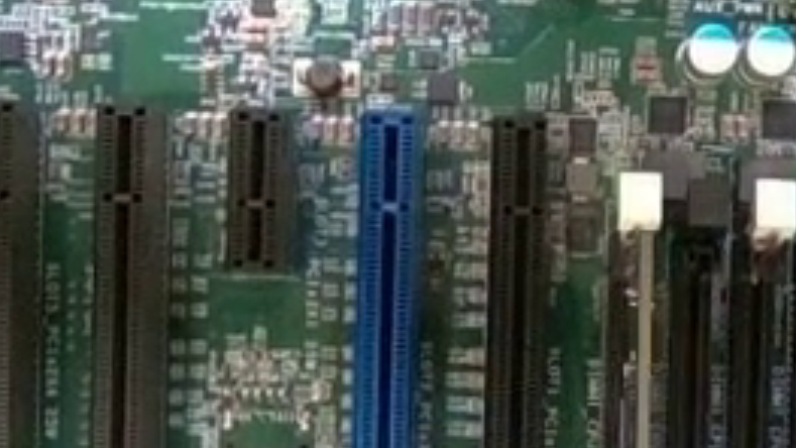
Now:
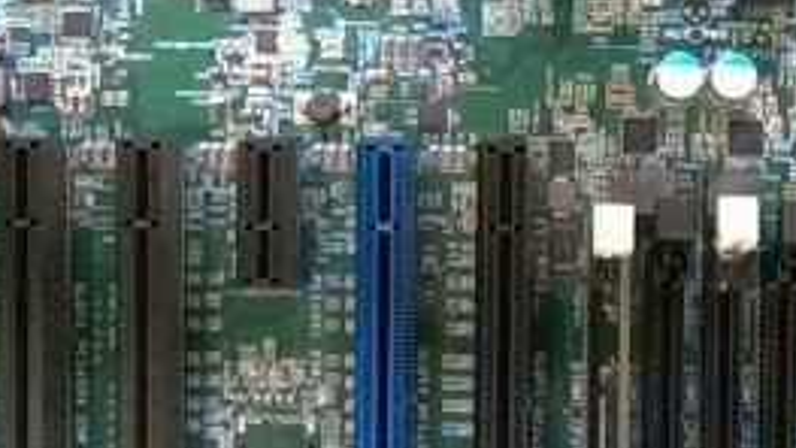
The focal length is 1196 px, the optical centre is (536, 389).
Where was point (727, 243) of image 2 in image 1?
[763, 231]
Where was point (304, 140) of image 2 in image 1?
[302, 112]
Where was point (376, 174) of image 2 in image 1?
[382, 149]
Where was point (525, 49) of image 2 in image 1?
[544, 20]
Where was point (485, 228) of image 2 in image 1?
[500, 210]
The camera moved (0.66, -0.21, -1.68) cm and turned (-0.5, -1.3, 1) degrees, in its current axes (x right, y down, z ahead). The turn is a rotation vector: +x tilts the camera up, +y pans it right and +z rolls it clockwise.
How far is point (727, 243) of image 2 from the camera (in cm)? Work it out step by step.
Same point in image 1: (763, 231)
Lens distortion: small
With the camera's turn undone = (763, 231) rotated by (0.5, 1.3, -1) degrees = (789, 215)
Shift in x = 789 - 727 = 62 px
Pixels from centre = 789 - 536 = 253 px
Depth = (focal length * move right - pixels from centre * move ahead) / shift = (1196 * 0.66 - 253 * (-1.68)) / 62 = (789.36 - (-425.04)) / 62 = 1214.4 / 62 = 19.6 cm
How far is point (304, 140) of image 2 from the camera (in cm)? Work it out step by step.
Same point in image 1: (302, 112)
Lens distortion: small
With the camera's turn undone = (302, 112) rotated by (0.5, 1.3, -1) degrees = (325, 106)
Shift in y = 106 - 140 = -34 px
Pixels from centre = 106 - 389 = -283 px
Depth = (focal length * move down - pixels from centre * move ahead) / shift = (1196 * (-0.21) - (-283) * (-1.68)) / (-34) = (-251.16 - 475.44) / (-34) = -726.6 / (-34) = 21.4 cm
